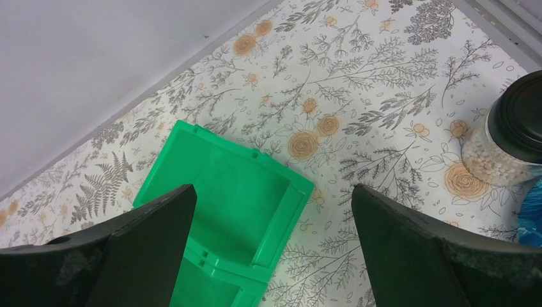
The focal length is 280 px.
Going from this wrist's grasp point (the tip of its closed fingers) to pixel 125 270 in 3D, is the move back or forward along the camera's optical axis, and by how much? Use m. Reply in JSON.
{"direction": "back", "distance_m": 0.067}

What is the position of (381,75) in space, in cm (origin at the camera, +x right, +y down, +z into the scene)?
(13.5, -10.2, 34.3)

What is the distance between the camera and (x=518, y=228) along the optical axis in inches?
9.19

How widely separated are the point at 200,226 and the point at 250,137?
0.451ft

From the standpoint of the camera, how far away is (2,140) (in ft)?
1.576

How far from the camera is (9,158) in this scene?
520 mm

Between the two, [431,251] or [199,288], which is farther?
[199,288]

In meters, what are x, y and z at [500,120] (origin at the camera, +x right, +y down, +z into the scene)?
(0.160, -0.026, 0.194)

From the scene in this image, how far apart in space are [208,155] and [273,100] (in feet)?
0.405

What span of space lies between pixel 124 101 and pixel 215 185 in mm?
278

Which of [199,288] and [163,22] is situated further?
[163,22]

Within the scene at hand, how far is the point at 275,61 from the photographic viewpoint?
0.410 meters

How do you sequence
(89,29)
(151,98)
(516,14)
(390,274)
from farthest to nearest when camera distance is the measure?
1. (151,98)
2. (89,29)
3. (516,14)
4. (390,274)

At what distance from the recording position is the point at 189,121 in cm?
44.2

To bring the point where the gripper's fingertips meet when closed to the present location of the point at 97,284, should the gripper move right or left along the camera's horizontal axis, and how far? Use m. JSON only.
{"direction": "left", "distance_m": 0.044}

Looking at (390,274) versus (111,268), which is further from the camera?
(390,274)

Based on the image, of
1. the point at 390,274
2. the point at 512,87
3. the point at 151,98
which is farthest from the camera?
the point at 151,98

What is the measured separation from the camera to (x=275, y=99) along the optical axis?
0.393 m

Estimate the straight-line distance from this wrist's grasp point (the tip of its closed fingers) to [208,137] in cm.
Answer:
19.0

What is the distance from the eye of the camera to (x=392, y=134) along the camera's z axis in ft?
1.050

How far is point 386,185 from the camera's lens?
0.308m

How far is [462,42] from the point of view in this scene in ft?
1.042

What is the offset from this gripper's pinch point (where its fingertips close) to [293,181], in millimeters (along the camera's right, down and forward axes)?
(22, 9, 149)

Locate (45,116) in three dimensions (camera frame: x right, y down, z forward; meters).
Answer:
(-0.397, -0.069, 0.475)

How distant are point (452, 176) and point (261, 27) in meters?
0.343

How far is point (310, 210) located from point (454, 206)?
149 mm

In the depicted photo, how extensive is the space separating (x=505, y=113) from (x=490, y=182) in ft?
0.333
